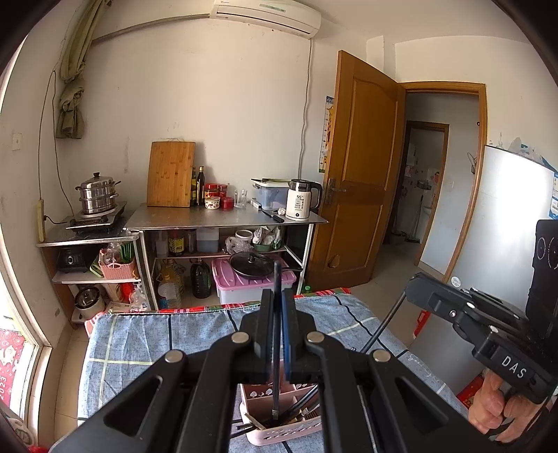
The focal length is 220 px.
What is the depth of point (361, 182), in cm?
149.2
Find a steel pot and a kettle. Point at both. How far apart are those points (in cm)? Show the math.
Steel pot: at (97, 192), depth ~ 85.5 cm
Kettle: at (299, 197), depth ~ 123.1 cm
Offset across the image ~ 111.5 cm
Depth offset = 123.1 - 85.5 = 37.6 cm
Straight-line distance = sqrt(offset across the image**2 + depth offset**2) = sqrt(111.5**2 + 37.6**2) = 117.7 cm
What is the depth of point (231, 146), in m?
1.377
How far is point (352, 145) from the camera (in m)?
1.328
